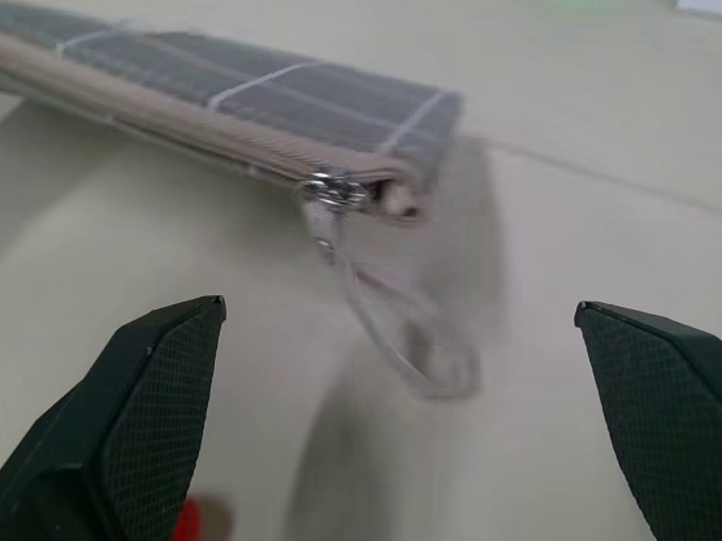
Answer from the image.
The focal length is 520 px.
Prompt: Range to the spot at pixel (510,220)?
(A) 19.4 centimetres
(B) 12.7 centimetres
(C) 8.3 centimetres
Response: A

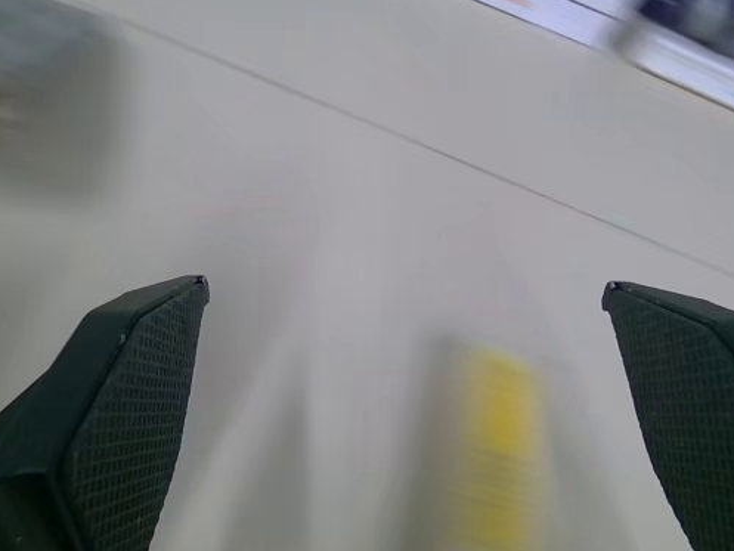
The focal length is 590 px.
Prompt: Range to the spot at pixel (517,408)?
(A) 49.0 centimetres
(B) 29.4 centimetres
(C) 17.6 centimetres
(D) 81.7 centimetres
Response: C

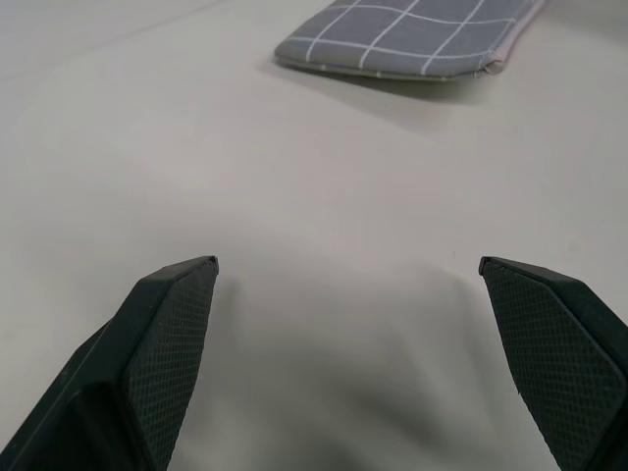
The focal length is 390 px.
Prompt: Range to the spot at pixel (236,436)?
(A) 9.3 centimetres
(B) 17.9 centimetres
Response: A

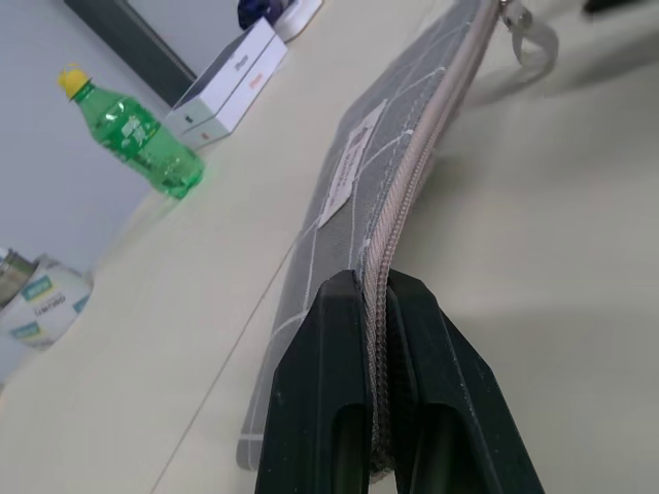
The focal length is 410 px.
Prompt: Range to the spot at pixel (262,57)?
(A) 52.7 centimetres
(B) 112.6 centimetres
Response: A

